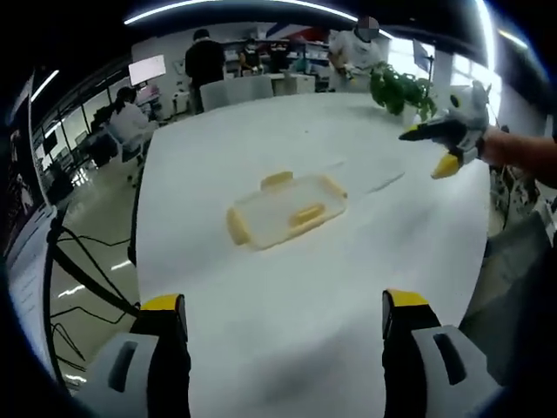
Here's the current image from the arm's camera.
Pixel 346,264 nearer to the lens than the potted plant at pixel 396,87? Yes
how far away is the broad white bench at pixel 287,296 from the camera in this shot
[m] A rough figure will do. It's 0.20 m away.
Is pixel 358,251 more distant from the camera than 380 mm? No
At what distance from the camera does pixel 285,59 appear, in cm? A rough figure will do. I'd say 337 cm.
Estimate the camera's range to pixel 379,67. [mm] Maybe 625 mm.
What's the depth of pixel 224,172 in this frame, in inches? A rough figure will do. Maybe 15 in.
